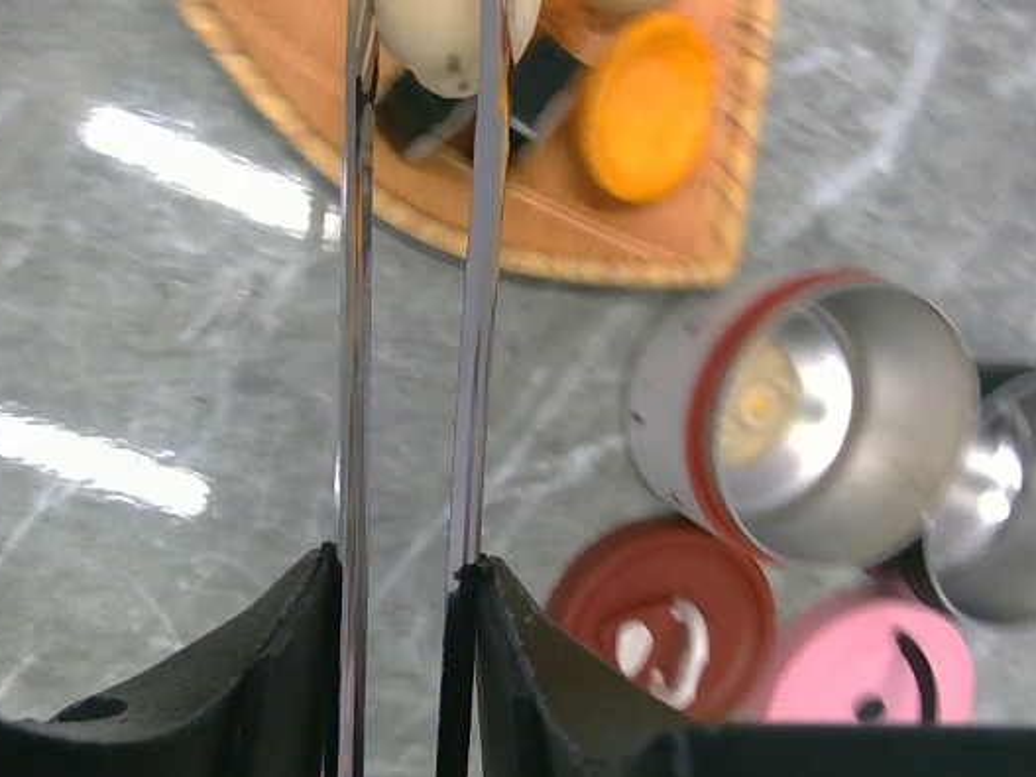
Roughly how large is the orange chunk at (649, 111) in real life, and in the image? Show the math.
Real span: about 6.7 cm
Endpoints: (596, 183), (707, 35)
Span in the image = sqrt((707 - 596)^2 + (183 - 35)^2) = 185 px
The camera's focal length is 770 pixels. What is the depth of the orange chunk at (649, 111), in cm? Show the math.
Depth = focal length * real span / span in the image = 770 * 6.7 / 185 = 27.9 cm
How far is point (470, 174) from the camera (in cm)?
30.1
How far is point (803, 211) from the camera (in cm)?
34.3
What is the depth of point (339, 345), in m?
0.307
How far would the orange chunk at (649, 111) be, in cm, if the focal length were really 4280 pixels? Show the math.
Depth = focal length * real span / span in the image = 4280 * 6.7 / 185 = 155.0 cm
